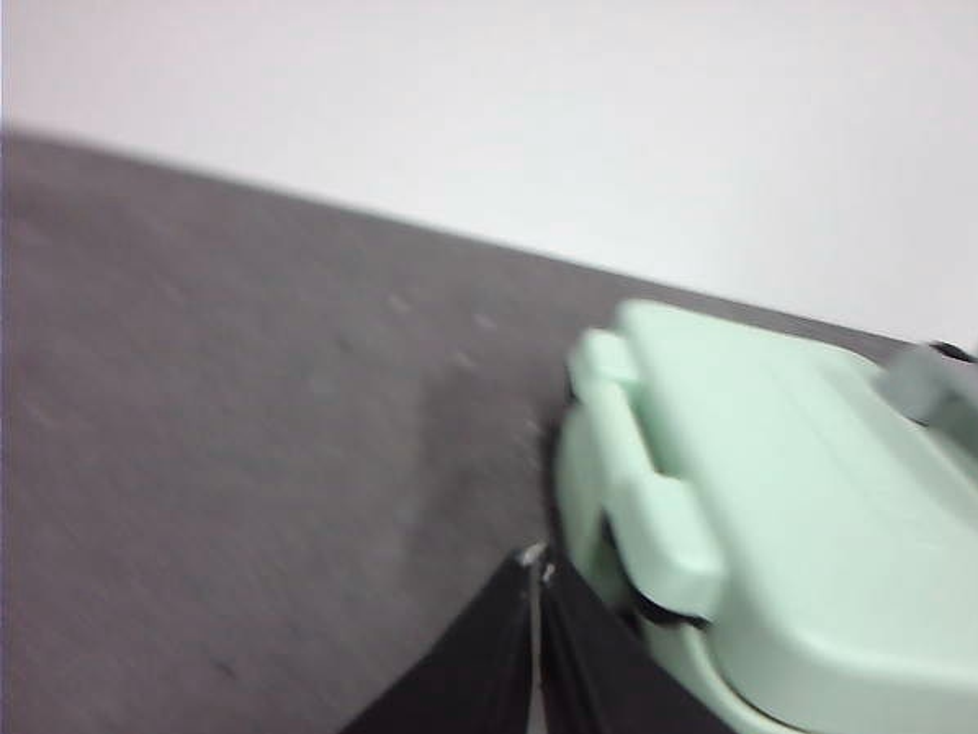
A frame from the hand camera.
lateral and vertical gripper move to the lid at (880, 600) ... 11 centimetres right and 7 centimetres down.
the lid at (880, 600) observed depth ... 24 centimetres.
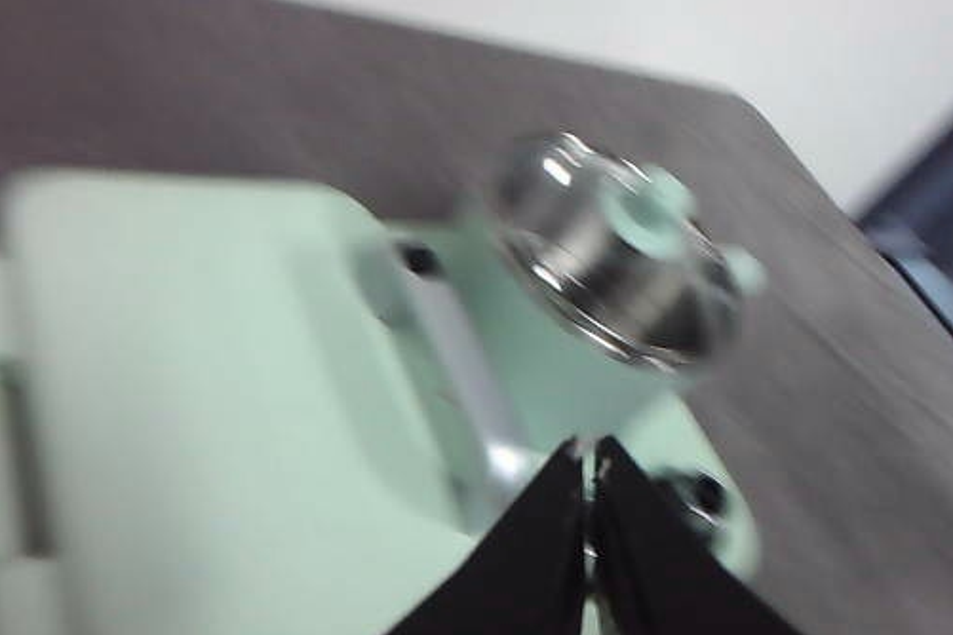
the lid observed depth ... 45 centimetres.
